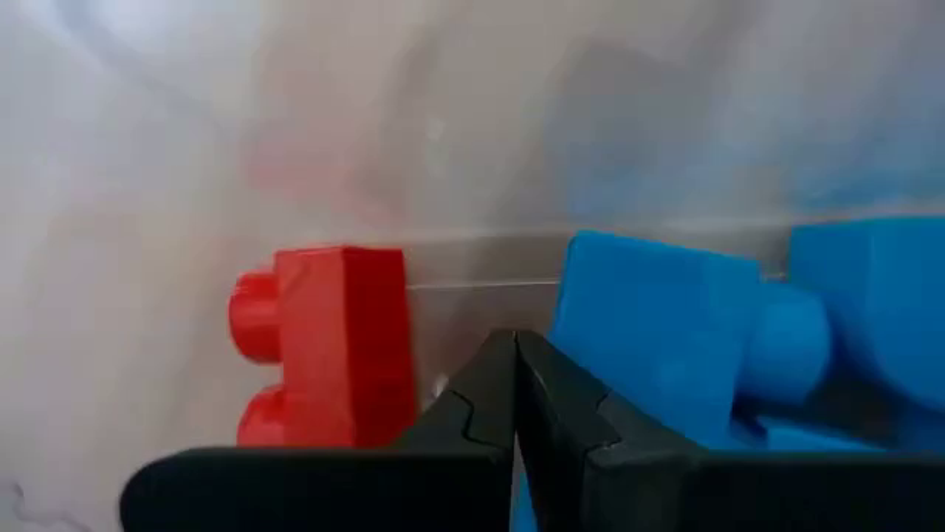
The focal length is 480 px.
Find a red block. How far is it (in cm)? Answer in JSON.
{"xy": [319, 319], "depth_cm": 10.4}
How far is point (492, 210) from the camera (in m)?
0.118
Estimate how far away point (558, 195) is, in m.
0.116
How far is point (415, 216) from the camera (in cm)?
12.1
